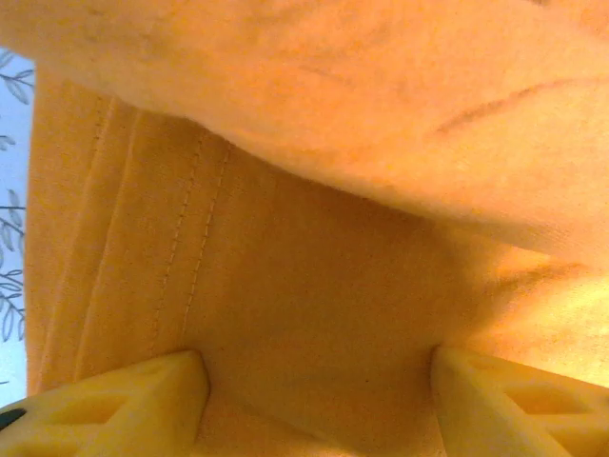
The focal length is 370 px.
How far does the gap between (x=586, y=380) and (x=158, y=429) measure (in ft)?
0.33

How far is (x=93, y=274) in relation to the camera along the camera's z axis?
86mm

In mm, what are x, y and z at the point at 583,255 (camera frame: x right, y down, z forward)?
(64, 6, 85)

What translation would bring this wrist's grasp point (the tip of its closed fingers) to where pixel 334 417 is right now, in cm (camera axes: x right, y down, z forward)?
(0.5, 1.1, -0.4)

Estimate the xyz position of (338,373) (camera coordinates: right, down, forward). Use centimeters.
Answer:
(0.7, 3.5, 8.9)

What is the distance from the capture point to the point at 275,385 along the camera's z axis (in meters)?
0.09

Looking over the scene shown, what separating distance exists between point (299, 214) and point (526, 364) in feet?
0.22

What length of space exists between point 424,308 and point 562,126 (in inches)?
2.01

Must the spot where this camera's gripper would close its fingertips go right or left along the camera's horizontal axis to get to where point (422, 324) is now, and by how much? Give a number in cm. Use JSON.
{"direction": "right", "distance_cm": 2.6}

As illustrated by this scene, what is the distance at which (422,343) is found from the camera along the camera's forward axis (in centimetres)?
9.0

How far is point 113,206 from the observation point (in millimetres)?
86

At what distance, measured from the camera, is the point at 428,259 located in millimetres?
88

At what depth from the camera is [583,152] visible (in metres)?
0.08

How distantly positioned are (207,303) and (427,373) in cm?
5.6

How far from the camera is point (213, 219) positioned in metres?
0.09

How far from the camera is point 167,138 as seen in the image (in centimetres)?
8.5

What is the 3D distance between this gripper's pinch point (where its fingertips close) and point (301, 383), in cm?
0.7

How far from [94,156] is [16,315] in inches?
1.69

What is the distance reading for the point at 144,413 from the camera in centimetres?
6.5

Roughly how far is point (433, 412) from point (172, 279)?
0.07m

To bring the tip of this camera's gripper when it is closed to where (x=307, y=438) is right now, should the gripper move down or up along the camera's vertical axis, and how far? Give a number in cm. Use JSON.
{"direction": "down", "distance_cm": 1.7}

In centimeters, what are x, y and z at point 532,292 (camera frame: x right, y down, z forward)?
(5.4, 1.5, 8.8)
